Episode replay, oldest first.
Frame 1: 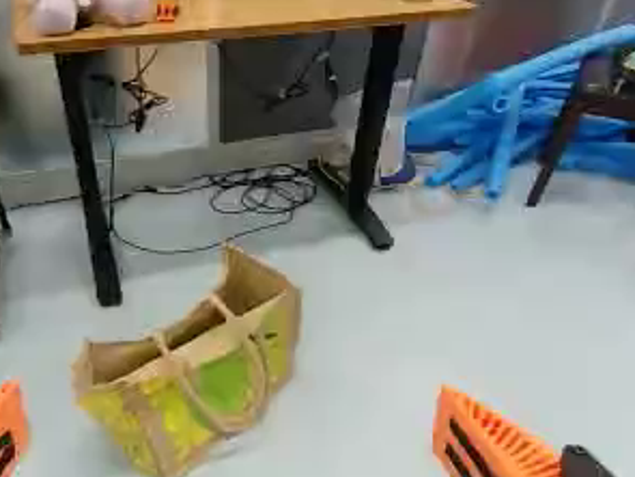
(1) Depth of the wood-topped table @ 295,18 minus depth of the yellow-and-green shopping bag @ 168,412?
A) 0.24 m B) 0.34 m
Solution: A) 0.24 m
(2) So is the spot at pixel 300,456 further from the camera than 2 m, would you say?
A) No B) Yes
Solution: A) No
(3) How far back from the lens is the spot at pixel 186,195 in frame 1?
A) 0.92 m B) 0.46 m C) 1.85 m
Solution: C) 1.85 m
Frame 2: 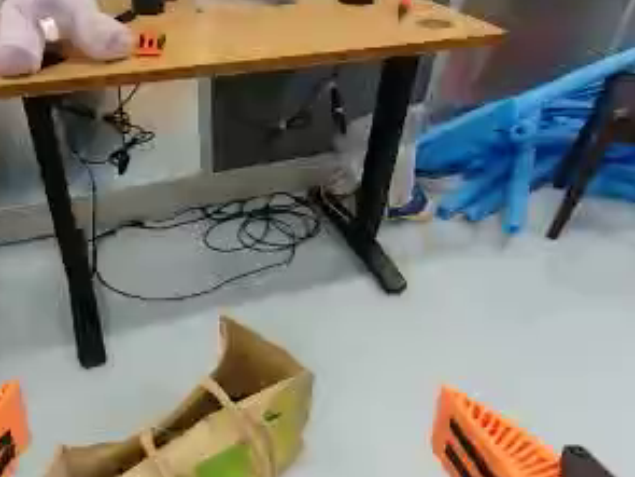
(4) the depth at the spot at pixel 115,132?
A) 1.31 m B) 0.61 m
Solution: A) 1.31 m
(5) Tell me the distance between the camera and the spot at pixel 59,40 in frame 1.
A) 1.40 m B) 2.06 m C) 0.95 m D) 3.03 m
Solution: C) 0.95 m
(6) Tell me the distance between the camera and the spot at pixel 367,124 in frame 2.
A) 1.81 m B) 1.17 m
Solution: A) 1.81 m
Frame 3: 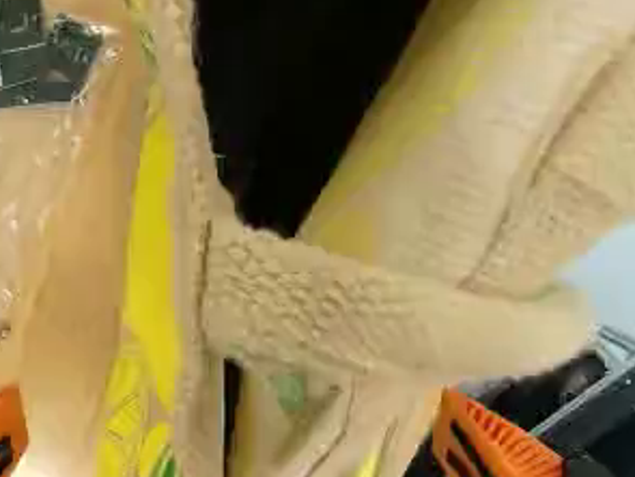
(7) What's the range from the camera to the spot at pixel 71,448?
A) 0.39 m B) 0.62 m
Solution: A) 0.39 m
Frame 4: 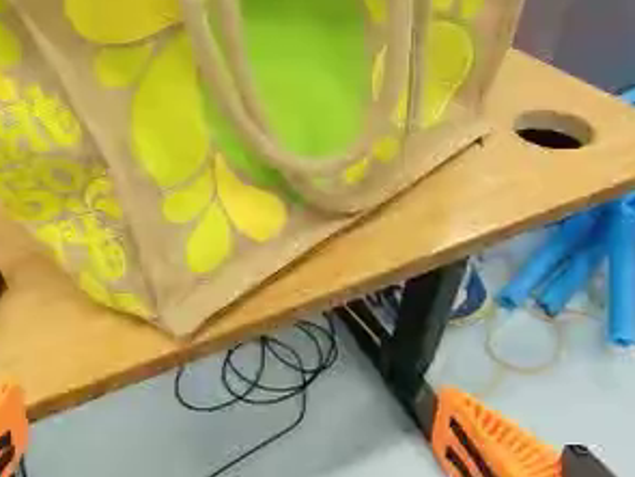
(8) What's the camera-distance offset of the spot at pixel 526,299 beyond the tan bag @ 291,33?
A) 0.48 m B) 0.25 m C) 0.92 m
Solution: C) 0.92 m
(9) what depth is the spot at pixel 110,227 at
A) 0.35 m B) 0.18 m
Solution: A) 0.35 m
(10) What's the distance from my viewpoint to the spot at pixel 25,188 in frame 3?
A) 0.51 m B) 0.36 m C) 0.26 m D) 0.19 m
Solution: B) 0.36 m
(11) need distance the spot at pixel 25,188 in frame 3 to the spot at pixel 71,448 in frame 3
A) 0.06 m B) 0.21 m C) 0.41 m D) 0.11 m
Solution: B) 0.21 m
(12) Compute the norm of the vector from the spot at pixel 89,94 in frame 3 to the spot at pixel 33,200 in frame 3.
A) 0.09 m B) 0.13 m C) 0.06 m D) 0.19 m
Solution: A) 0.09 m
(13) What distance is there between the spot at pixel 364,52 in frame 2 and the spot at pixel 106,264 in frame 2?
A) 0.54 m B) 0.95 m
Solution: B) 0.95 m
